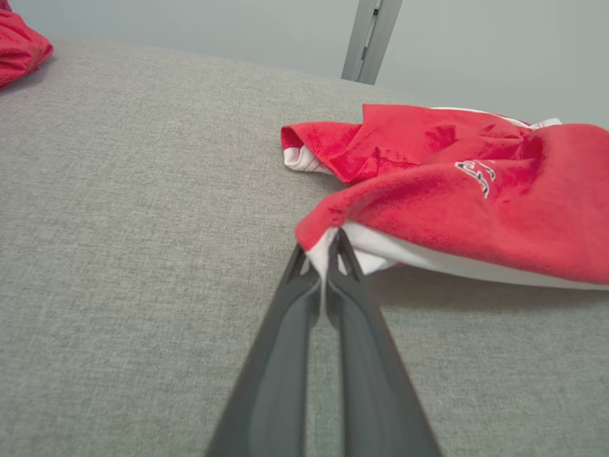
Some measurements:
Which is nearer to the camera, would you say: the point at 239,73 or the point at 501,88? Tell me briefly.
Closer: the point at 239,73
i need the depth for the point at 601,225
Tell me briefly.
I'd say 165 mm.
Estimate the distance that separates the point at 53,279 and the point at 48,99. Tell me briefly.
Around 164 mm, point to point.
